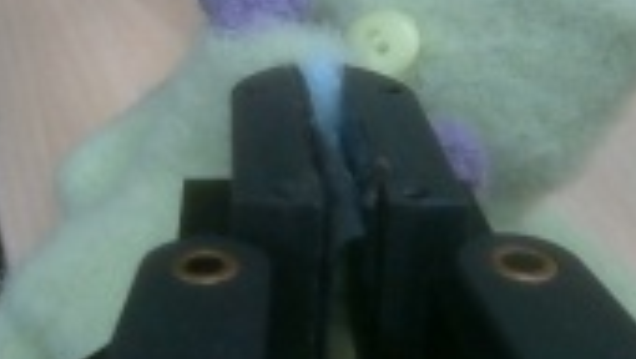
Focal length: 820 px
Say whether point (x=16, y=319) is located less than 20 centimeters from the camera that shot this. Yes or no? yes
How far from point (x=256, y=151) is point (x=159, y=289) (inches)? 0.8 inches
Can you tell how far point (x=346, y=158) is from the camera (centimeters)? 8.5 centimeters
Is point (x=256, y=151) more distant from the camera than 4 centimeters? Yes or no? yes
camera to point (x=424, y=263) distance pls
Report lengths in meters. 0.073 meters
